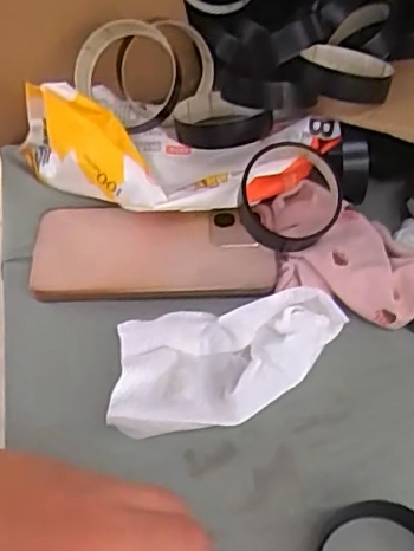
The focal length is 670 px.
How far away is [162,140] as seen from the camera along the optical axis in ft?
1.603

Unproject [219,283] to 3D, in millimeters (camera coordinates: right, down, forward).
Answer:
(9, 6, 460)

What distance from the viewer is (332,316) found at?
40.6 centimetres

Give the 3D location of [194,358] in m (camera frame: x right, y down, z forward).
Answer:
(-0.007, 0.051, 0.412)

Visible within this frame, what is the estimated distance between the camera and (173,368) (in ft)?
1.320

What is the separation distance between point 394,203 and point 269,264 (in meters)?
0.135

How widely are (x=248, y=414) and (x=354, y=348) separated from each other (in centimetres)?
9.0

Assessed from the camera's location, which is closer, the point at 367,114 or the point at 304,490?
the point at 304,490

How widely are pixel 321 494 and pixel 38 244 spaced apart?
0.874 feet

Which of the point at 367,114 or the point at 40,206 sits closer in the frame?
the point at 367,114

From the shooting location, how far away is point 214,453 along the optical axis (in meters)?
0.386

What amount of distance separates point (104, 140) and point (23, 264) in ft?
0.348

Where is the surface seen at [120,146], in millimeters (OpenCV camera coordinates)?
(-57, -85, 471)

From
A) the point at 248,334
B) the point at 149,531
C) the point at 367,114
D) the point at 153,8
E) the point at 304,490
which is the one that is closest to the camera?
the point at 149,531

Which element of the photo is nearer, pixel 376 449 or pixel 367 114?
pixel 376 449

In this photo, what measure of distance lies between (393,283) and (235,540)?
7.49 inches

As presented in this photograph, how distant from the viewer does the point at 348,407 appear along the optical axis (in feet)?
1.313

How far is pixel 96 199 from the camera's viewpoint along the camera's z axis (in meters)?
0.510

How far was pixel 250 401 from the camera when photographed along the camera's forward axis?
38.3 centimetres

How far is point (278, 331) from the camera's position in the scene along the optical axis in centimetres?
40.7

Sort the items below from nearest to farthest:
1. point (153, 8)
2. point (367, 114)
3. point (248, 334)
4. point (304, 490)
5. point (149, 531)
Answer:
point (149, 531), point (304, 490), point (248, 334), point (367, 114), point (153, 8)

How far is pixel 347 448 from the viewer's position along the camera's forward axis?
0.384 m

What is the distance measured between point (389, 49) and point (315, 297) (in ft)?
0.705
